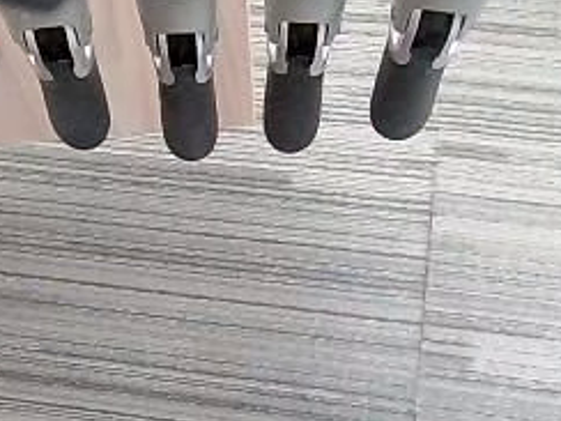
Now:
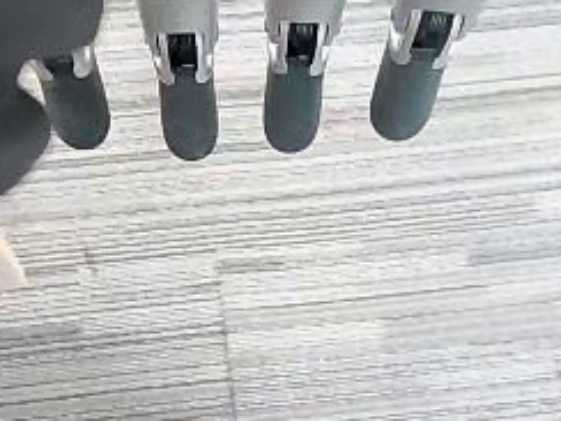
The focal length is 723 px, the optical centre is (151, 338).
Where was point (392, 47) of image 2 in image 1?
on the gripper
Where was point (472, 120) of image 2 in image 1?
out of view
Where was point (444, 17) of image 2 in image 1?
on the gripper
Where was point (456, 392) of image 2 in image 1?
out of view
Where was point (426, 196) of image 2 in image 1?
out of view
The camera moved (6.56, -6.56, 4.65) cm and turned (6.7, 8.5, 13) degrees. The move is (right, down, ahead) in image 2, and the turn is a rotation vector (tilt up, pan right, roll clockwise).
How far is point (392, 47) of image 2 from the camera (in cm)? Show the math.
In image 1: it moves with the camera, so can't triangulate
Estimated depth ≈ 15.4 cm
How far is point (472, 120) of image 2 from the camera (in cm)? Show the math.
In image 1: out of view, so can't triangulate
Estimated depth ≈ 68.1 cm
